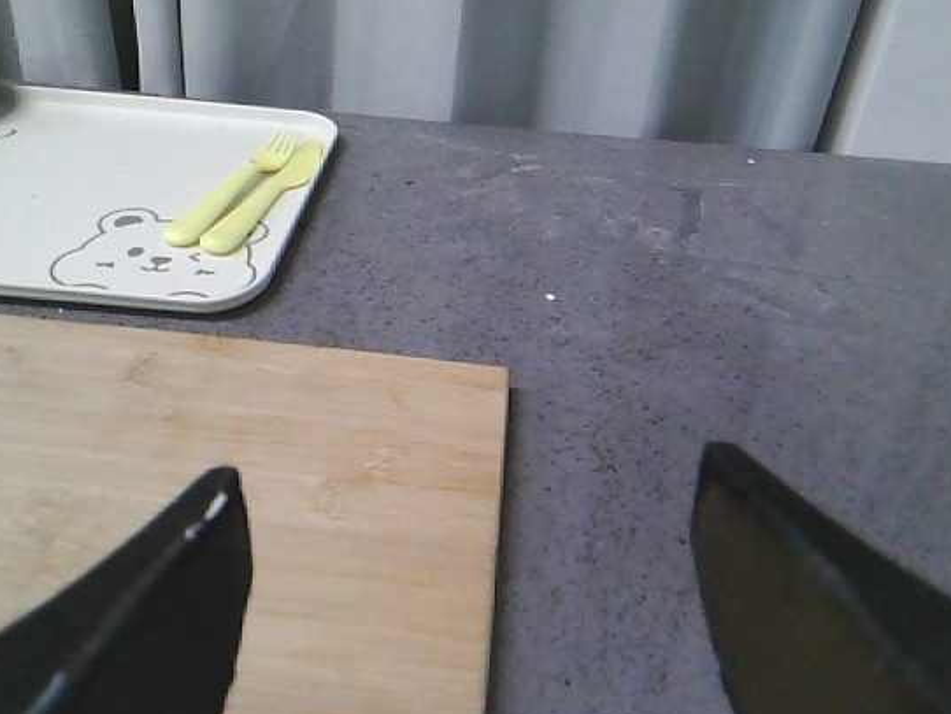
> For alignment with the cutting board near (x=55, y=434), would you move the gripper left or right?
left
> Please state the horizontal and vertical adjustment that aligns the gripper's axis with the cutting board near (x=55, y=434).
17.6 cm to the left, then 11.8 cm down
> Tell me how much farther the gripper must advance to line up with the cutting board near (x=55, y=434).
about 22.3 cm
